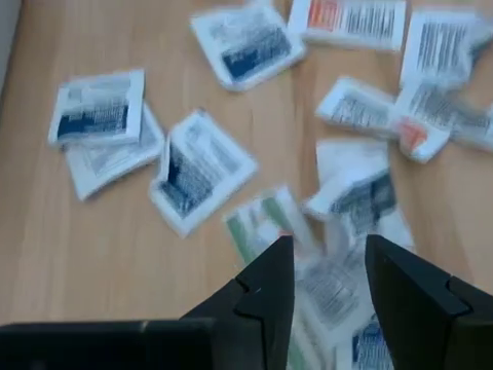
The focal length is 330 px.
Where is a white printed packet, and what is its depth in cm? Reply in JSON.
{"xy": [207, 165], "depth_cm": 16.6}
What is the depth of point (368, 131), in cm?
16.3
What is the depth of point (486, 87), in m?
0.167
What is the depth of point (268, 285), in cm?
7.1
